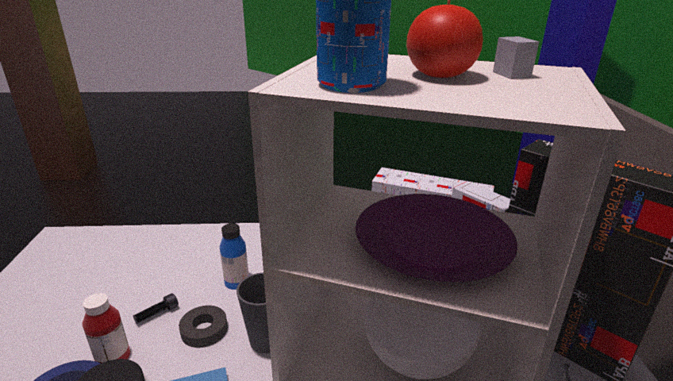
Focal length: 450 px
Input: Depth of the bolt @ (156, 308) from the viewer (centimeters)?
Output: 72 cm
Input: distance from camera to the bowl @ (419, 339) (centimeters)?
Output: 67 cm
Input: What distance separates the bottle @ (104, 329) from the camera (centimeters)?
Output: 60 cm
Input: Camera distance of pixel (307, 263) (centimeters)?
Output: 51 cm
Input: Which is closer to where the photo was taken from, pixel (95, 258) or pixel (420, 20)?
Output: pixel (420, 20)
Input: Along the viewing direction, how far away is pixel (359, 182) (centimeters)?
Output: 296 cm
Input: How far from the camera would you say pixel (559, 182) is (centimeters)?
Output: 48 cm
